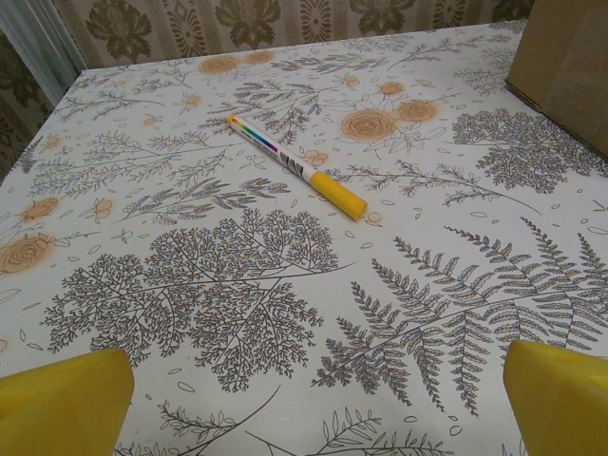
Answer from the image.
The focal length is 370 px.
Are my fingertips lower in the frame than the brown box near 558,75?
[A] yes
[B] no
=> A
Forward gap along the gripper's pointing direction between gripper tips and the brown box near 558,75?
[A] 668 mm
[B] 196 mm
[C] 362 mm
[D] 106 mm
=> B
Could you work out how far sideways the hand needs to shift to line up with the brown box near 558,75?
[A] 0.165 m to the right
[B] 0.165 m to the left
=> A
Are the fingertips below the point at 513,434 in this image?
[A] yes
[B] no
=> B
